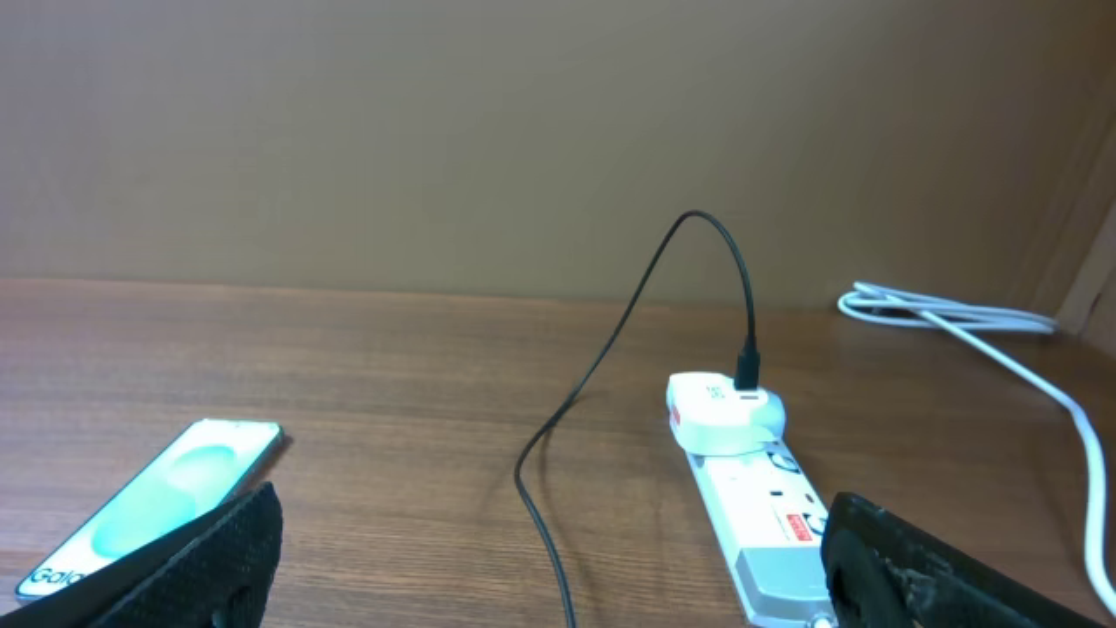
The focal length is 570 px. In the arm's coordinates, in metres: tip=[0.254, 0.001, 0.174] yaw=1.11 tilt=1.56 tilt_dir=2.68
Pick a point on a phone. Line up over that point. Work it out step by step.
Phone: at (196, 473)
Spot straight below the gripper: below the picture
Gap right in the picture ~ -0.221 m
Gap up in the picture ~ 0.209 m
Picture right, in the arm's axes = (cos(yaw), sin(yaw)) = (cos(1.11), sin(1.11)) = (0.445, 0.896)
Picture up, in the arm's axes = (-sin(yaw), cos(yaw)) = (-0.896, 0.445)
Move = gap right * picture right + gap up * picture up = -0.221 * (0.445, 0.896) + 0.209 * (-0.896, 0.445) = (-0.286, -0.105) m
Target = tip + move = (0.254, 0.001) + (-0.286, -0.105) = (-0.032, -0.104) m
Distance to move = sqrt((-0.286)**2 + (-0.105)**2) = 0.305 m
Lined up before moving (within 0.02 m)? 0.305 >= 0.02, so no
